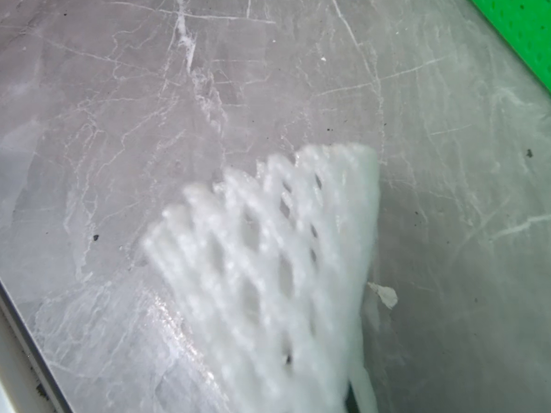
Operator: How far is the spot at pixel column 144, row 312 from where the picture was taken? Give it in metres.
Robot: 0.161
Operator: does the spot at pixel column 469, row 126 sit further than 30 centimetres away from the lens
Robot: no
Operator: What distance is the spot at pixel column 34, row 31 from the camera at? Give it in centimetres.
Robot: 25.4
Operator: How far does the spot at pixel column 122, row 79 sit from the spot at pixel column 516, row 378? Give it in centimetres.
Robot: 25.6
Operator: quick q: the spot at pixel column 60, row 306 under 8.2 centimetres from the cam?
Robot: no
